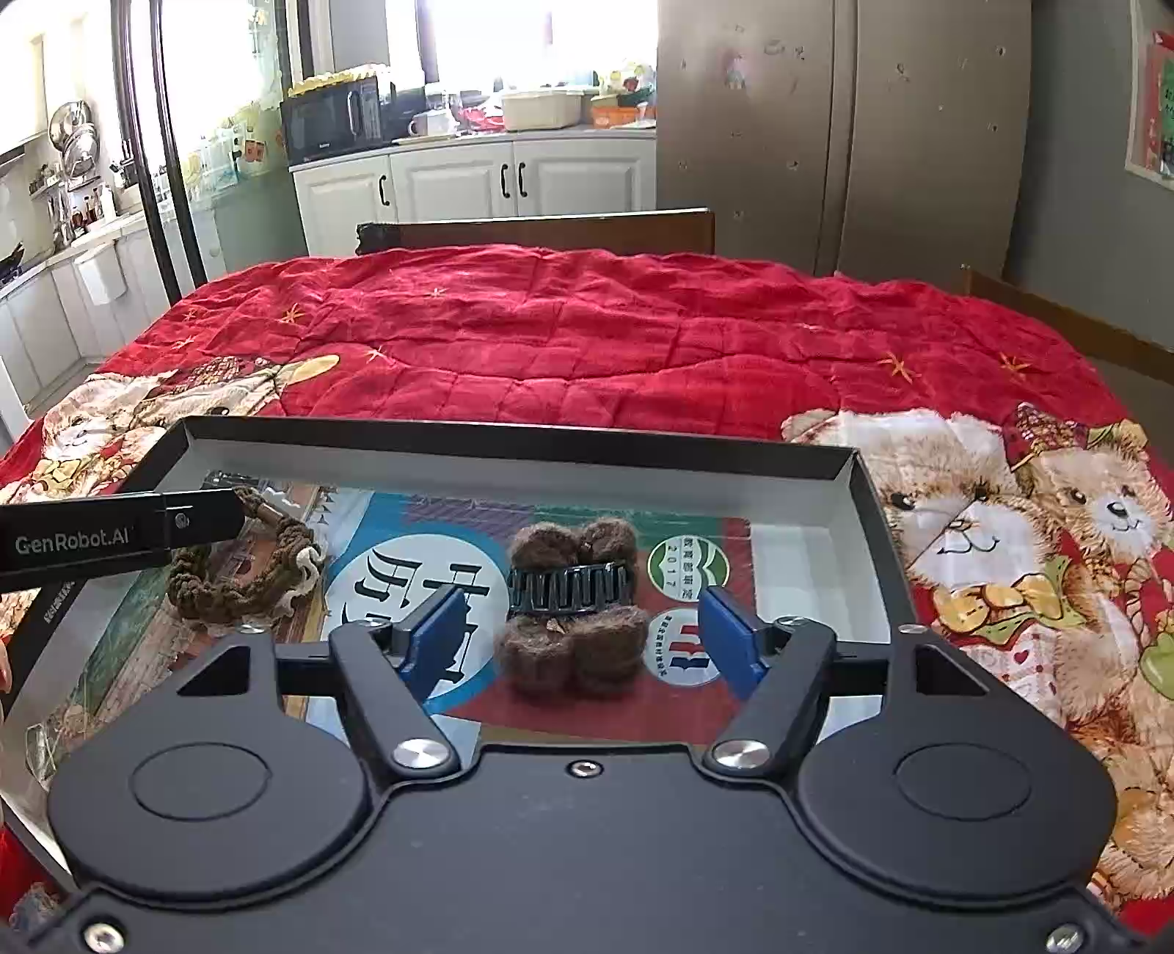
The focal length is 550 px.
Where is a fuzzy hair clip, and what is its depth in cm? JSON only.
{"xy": [577, 630], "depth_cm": 14.4}
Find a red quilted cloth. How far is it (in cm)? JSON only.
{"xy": [980, 422], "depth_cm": 26.1}
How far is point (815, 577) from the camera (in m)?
0.184
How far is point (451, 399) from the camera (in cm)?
29.7
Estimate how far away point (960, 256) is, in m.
1.035
